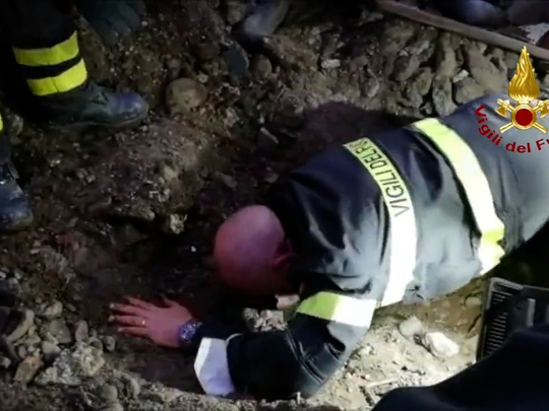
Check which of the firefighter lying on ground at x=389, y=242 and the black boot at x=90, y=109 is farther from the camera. Between the firefighter lying on ground at x=389, y=242 and the black boot at x=90, y=109, the object deeper in the scene is the black boot.
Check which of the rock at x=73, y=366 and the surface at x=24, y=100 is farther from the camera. Between the rock at x=73, y=366 and the surface at x=24, y=100, the object deeper in the scene is the surface at x=24, y=100.
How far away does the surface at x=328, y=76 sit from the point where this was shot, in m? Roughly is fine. The depth of the surface at x=328, y=76 is 3.48 m.
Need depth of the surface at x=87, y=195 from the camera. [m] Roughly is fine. Along the camera's viewing axis, the surface at x=87, y=195 is 3.11 m out.
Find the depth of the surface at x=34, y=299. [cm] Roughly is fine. The surface at x=34, y=299 is at a depth of 289 cm.
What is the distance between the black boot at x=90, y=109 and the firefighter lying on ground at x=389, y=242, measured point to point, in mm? In the real scene, the black boot at x=90, y=109 and the firefighter lying on ground at x=389, y=242 are separated by 937 mm, point to point.
